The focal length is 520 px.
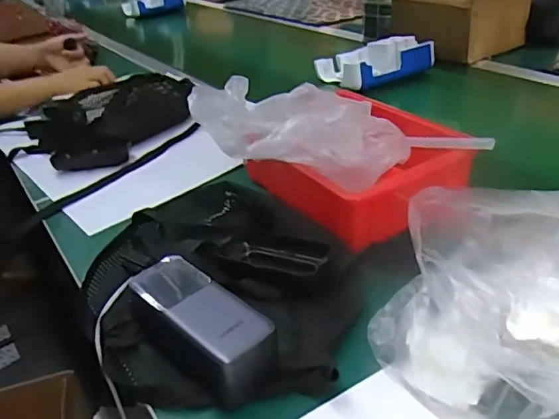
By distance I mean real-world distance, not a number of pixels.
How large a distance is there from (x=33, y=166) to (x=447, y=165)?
1.918 ft

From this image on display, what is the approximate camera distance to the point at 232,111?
19.68 inches

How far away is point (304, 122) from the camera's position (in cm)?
48.1

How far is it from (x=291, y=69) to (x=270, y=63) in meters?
0.108

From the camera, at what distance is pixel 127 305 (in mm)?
452

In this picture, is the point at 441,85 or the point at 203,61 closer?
the point at 441,85

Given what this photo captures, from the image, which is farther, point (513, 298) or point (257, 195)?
point (257, 195)

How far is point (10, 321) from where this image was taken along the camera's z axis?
1.565 metres

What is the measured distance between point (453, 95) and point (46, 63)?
0.857 m

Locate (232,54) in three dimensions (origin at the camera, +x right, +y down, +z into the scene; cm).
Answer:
(-21.2, -70.3, 233.9)

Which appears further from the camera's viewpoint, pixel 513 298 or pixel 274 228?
pixel 274 228

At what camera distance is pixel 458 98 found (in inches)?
41.52

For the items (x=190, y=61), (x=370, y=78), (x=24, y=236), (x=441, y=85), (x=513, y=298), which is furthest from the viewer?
(x=190, y=61)

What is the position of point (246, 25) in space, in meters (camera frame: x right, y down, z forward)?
(-0.147, -0.824, 2.306)

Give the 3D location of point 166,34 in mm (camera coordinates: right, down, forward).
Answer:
(-382, -590, 1740)

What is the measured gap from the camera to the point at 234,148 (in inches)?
18.25

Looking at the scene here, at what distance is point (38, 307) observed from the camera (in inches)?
62.86

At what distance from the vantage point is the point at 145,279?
41.8 centimetres

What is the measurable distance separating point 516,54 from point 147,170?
0.831 m

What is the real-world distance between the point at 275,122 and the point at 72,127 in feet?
1.543

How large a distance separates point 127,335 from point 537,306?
312 mm

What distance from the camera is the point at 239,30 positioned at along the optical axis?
2.310 meters

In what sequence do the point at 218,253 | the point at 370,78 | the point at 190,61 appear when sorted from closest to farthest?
the point at 218,253
the point at 370,78
the point at 190,61
